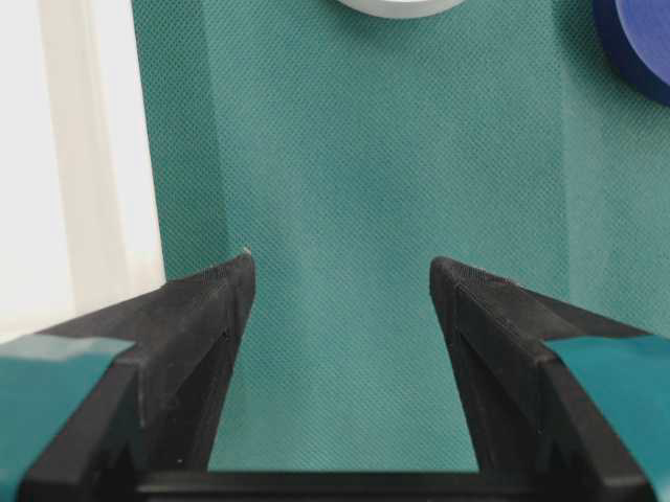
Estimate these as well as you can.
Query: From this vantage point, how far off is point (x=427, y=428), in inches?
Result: 9 in or so.
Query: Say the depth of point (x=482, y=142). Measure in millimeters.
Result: I'd estimate 215 mm.
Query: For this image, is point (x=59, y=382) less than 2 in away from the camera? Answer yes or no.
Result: no
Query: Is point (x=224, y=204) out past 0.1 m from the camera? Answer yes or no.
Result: yes
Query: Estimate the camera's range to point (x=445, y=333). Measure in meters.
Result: Close to 0.15 m.
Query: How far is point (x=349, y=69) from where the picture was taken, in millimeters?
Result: Depth: 214 mm.
